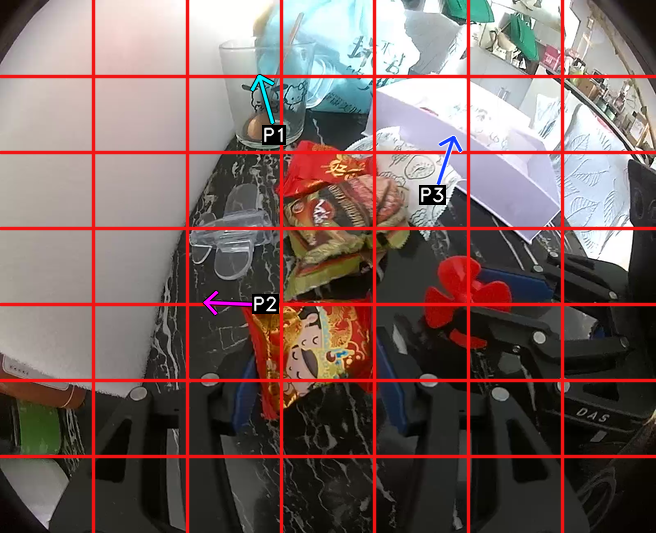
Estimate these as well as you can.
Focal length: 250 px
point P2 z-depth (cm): 15.1
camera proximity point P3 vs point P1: point P1
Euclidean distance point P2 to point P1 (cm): 17.6
